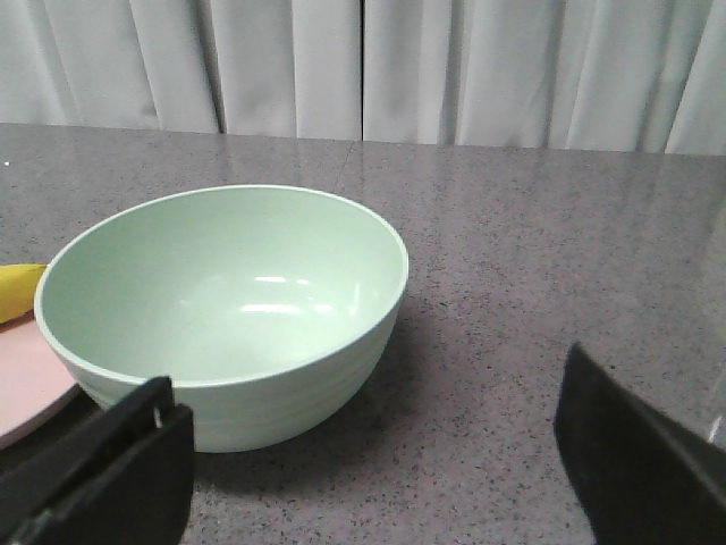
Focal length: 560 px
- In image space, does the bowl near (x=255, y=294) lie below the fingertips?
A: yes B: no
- B
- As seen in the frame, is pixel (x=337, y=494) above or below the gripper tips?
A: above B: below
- B
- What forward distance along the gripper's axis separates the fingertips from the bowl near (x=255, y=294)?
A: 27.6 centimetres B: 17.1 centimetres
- A
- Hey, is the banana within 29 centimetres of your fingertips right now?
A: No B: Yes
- A
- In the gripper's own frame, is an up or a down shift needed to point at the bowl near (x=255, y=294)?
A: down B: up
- A
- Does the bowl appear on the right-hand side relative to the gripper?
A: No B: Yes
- A
